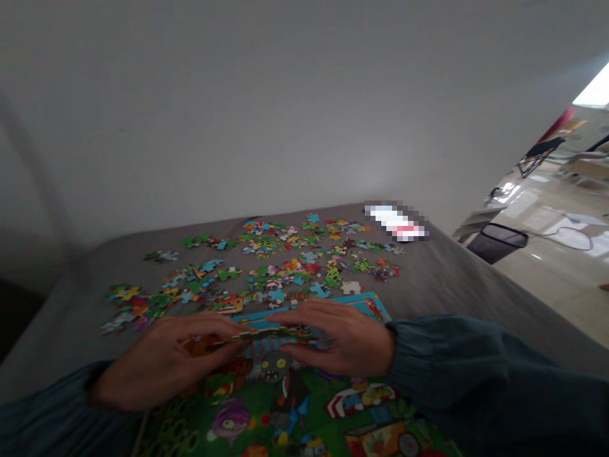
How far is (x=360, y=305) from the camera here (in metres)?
0.303

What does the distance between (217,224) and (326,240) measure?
251mm

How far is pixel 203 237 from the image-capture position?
428mm

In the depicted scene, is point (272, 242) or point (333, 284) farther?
point (272, 242)

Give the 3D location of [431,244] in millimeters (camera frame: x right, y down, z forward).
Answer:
(270, 46, 409)

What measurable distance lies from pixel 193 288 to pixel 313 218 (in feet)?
0.973

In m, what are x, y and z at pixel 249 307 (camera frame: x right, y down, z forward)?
(-0.079, 0.153, 0.304)

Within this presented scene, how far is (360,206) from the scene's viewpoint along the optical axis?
543mm

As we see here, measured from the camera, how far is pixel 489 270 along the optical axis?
349 mm

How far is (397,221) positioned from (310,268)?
0.281m

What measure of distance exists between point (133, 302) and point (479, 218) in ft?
5.316

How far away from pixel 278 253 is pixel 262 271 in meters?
0.055

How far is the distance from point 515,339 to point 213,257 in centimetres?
45.8

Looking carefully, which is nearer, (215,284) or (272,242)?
(215,284)

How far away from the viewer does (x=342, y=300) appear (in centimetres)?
30.9

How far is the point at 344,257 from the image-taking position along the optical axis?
1.251 ft

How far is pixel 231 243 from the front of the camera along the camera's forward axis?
411 millimetres

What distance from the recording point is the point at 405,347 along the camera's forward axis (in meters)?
0.183

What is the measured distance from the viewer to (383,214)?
1.662ft

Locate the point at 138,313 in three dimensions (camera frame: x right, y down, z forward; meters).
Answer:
(-0.225, 0.155, 0.299)
